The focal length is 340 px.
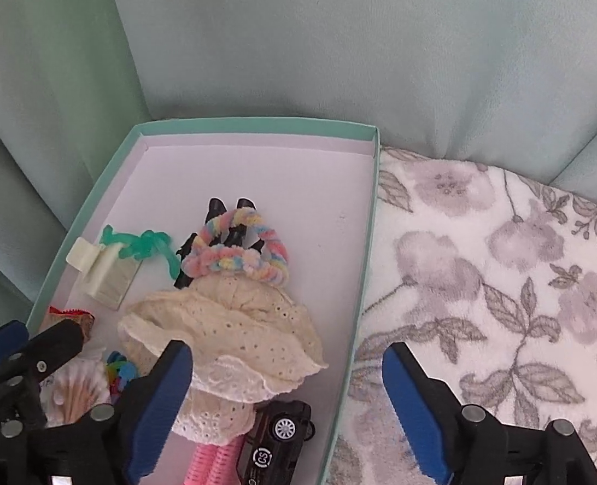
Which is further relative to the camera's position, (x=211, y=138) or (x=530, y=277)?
(x=211, y=138)

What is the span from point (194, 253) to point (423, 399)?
0.14 meters

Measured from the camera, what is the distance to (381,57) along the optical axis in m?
0.20

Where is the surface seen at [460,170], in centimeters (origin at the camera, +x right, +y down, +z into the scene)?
(13.0, -5.9, 24.4)

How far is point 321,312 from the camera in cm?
20.3

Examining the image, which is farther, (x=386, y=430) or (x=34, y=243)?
(x=34, y=243)

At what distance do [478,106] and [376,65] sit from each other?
79mm

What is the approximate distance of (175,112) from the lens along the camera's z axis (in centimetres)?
29.5

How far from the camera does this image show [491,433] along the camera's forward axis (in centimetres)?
6.1

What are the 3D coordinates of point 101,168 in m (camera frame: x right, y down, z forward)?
(-0.187, -0.073, 0.276)

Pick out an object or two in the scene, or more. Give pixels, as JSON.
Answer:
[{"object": "lace cloth", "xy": [240, 331]}]

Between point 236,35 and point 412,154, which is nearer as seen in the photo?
point 236,35

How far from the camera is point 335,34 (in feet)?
0.62

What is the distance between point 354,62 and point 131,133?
0.21m

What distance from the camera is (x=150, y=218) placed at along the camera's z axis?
260 millimetres

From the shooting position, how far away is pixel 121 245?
210mm

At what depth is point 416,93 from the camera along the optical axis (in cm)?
21.4

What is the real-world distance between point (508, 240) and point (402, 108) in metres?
0.13
